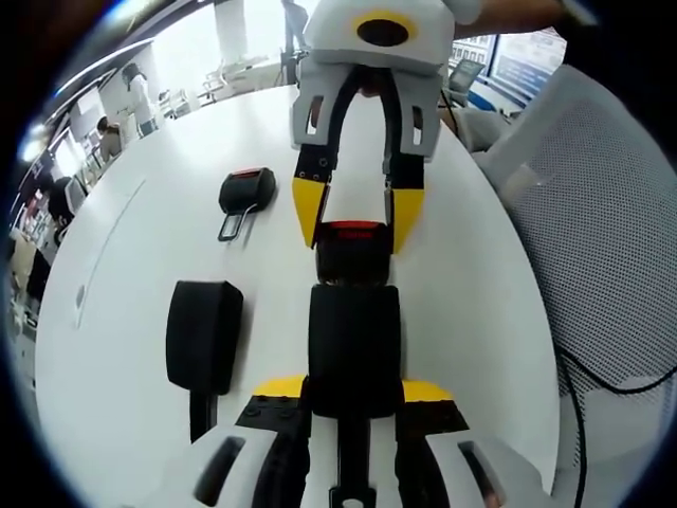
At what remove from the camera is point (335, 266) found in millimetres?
145

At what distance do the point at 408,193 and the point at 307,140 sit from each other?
0.245 ft

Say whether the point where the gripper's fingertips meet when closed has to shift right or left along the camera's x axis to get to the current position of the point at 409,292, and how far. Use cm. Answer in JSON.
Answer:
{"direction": "right", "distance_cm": 4.0}

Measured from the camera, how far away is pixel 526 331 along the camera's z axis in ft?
0.457

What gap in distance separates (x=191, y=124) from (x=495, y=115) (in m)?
1.099

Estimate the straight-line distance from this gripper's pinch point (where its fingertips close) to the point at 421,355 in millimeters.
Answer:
49

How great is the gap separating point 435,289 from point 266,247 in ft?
0.456

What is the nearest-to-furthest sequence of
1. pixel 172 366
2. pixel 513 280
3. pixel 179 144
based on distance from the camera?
pixel 172 366 < pixel 513 280 < pixel 179 144

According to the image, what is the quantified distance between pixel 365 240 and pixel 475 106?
168.8 centimetres

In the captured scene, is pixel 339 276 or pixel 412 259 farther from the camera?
pixel 412 259

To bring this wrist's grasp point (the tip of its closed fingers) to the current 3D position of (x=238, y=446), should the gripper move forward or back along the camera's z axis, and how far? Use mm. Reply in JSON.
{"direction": "back", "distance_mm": 68}

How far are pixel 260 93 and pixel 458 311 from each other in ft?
2.199

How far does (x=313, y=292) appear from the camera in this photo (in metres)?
0.126

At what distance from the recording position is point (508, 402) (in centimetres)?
11.3

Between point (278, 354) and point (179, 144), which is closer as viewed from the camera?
point (278, 354)

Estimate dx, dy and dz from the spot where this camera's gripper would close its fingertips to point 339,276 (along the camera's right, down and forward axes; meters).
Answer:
(-0.010, -0.055, 0.030)

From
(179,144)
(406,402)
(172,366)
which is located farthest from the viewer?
(179,144)

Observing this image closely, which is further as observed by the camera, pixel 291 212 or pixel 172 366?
pixel 291 212

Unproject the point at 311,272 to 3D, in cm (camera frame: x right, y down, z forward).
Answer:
(-2.8, 0.1, 16.6)

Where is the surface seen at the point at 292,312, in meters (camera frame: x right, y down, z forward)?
(-0.039, 0.029, 0.150)

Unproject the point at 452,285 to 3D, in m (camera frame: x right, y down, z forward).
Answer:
(0.080, 0.011, 0.161)

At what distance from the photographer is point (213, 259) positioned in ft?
0.563

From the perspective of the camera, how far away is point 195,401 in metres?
0.106

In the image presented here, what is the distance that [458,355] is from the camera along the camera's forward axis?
0.135m

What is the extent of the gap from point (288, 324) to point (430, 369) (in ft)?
0.328

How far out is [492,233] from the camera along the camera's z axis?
187 millimetres

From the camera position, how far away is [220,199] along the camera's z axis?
182 millimetres
